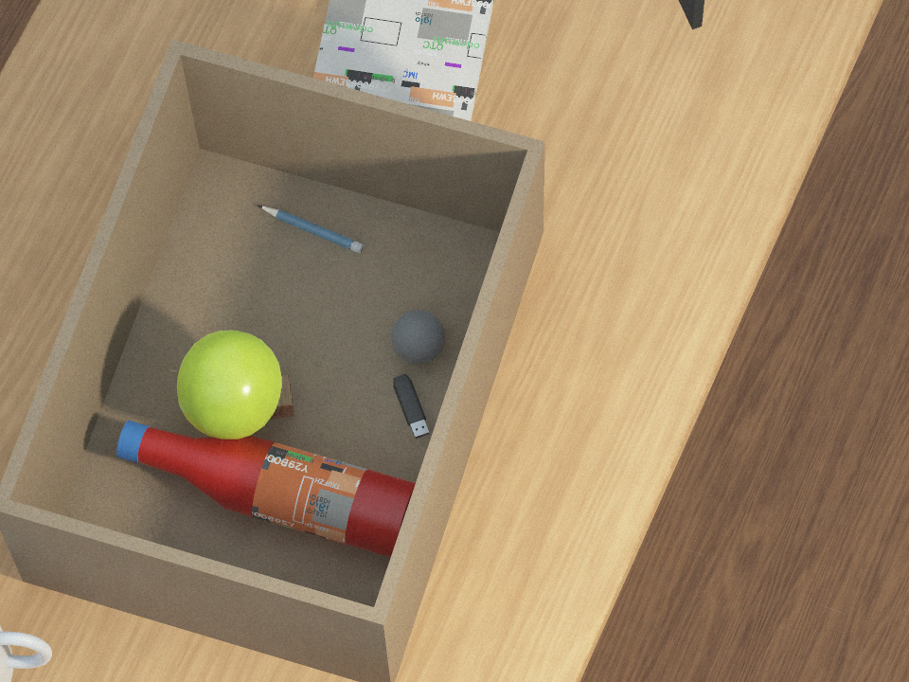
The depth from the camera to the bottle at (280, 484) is 2.51 m.
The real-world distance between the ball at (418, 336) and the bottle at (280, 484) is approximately 0.17 m.
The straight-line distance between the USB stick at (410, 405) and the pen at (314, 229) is 0.17 m.
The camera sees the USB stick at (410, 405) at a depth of 2.59 m.
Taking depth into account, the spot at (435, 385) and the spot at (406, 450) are 0.06 m apart.
